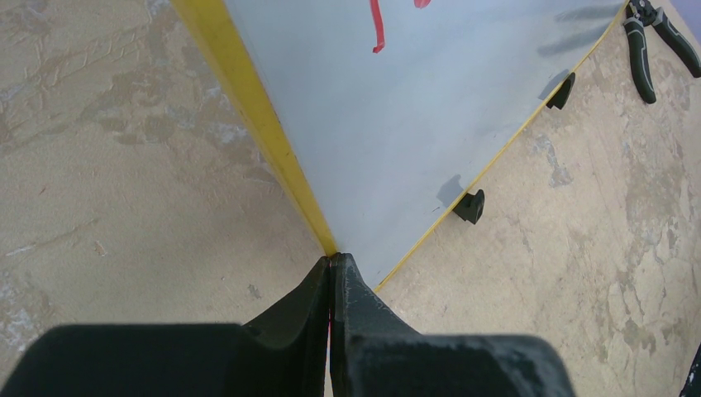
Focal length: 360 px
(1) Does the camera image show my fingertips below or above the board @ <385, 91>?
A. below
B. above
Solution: A
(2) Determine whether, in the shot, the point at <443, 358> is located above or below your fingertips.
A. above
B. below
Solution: B
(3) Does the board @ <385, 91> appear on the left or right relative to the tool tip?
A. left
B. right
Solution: B
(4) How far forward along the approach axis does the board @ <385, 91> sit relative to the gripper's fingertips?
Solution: 8 mm
